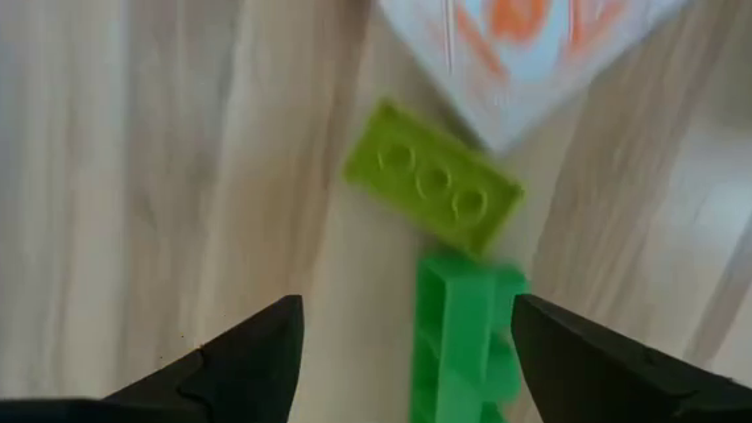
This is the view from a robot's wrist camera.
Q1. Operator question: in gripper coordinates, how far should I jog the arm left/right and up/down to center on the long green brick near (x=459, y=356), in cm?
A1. right: 2.0 centimeters, down: 3.6 centimeters

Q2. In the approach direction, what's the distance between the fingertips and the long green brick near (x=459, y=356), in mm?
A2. approximately 34 millimeters

